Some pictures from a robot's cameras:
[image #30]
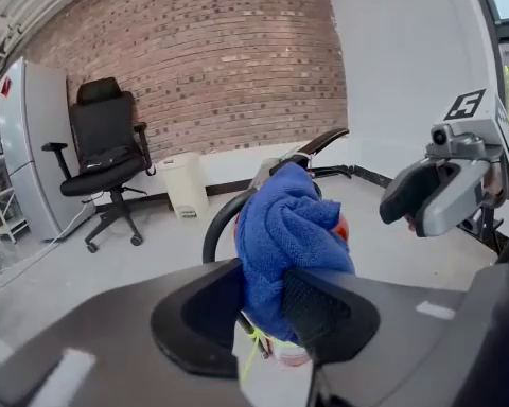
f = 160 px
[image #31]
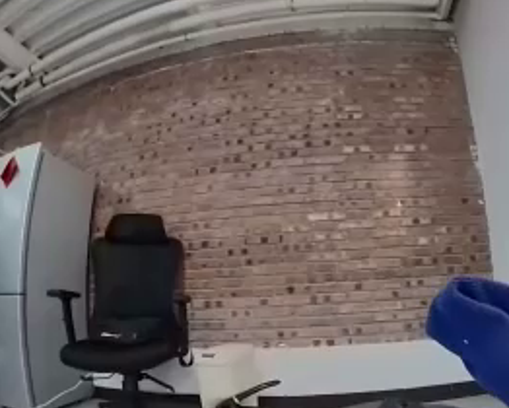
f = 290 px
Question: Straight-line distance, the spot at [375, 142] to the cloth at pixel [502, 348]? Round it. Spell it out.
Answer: One hundred seventy-six centimetres

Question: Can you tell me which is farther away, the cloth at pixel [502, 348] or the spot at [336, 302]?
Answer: The spot at [336, 302]

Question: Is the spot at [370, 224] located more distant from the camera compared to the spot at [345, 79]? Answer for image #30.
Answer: No

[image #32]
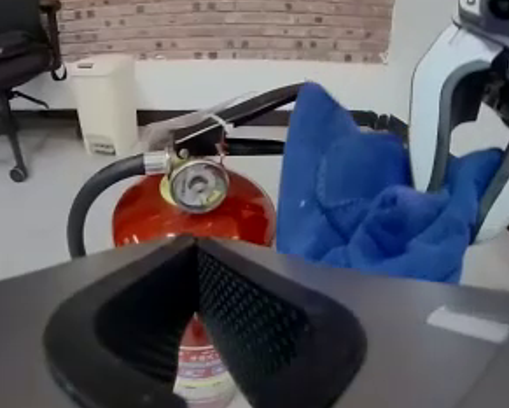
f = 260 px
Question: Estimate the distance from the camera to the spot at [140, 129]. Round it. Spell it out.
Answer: One hundred twenty-two centimetres

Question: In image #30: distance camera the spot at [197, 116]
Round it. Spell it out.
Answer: One hundred ten centimetres

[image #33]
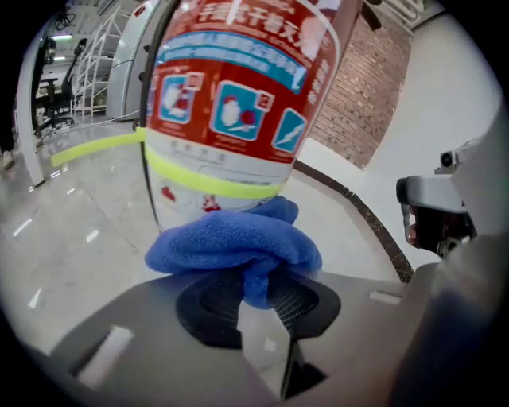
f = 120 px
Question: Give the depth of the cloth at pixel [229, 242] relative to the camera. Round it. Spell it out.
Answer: Eight centimetres

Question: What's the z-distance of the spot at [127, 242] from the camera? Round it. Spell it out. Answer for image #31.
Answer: One hundred eighty-four centimetres

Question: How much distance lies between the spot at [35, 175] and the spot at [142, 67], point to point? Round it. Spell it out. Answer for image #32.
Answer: Seventy-three centimetres

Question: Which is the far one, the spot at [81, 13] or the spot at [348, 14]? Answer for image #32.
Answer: The spot at [348, 14]

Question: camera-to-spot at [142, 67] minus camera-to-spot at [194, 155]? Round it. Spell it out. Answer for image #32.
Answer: Ninety-four centimetres

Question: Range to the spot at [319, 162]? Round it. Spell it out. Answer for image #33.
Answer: One hundred seven centimetres

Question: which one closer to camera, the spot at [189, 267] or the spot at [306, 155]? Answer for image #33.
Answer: The spot at [189, 267]

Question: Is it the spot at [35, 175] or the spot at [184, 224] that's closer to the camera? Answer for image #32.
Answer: The spot at [184, 224]

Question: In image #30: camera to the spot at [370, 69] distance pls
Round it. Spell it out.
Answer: Seventy-six centimetres

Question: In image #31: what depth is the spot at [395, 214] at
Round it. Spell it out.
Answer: One hundred fifty-two centimetres

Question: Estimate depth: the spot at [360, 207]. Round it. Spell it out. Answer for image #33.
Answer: Eighty-nine centimetres

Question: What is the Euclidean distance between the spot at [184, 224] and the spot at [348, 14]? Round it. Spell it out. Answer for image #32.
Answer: One hundred forty-three centimetres

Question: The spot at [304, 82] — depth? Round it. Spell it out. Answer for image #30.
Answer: One hundred five centimetres

